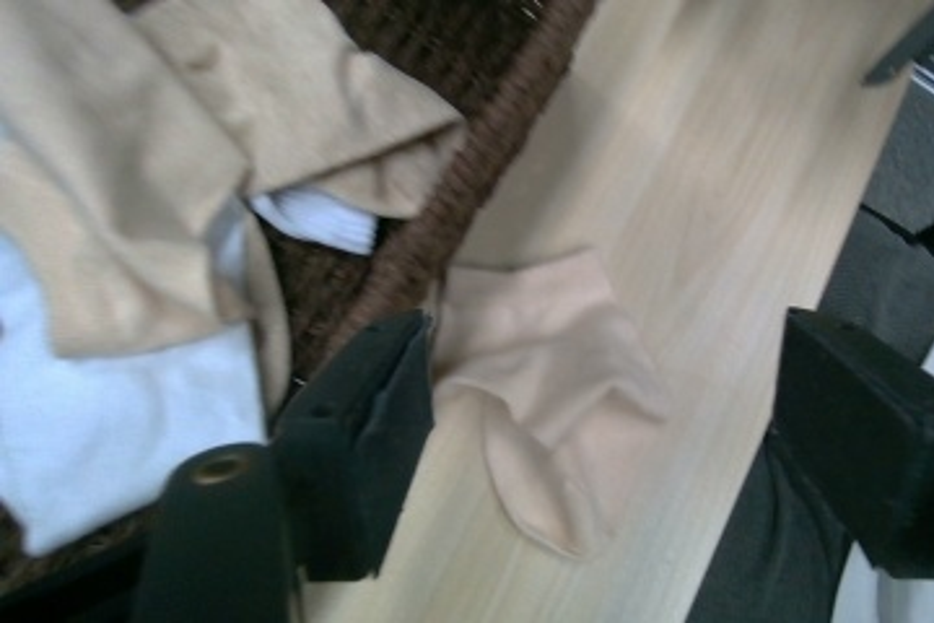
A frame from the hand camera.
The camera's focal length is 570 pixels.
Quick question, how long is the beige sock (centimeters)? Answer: about 12.5 cm
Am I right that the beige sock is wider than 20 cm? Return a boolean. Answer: false
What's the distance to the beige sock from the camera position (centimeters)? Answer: about 24.9 cm
